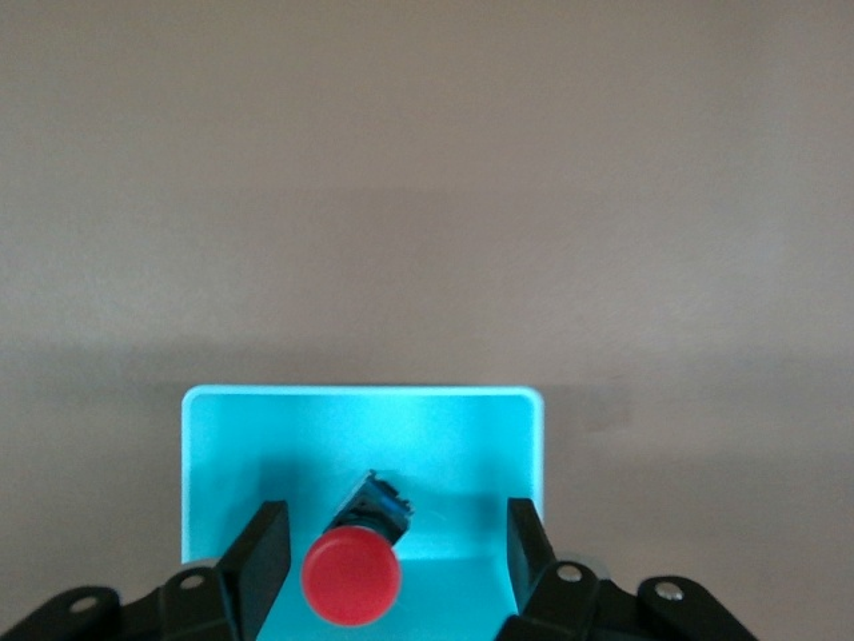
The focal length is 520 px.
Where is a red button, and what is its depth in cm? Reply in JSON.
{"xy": [351, 568], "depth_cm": 19.3}
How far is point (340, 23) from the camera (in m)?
0.276
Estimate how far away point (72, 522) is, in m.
0.272
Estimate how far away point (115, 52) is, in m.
0.274
